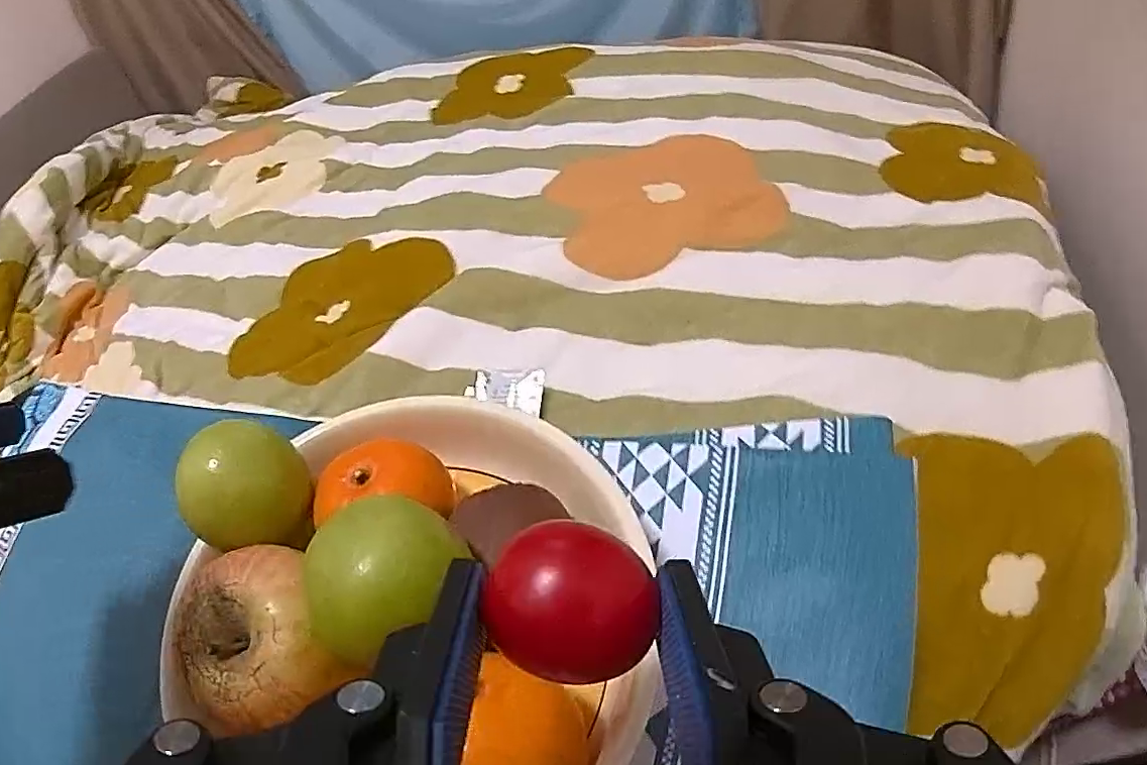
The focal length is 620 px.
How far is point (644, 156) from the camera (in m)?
0.736
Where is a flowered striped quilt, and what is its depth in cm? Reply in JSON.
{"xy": [706, 232], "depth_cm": 63.4}
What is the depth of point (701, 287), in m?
0.590
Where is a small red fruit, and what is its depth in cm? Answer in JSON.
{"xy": [572, 606], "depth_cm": 10.3}
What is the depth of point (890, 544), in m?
0.206
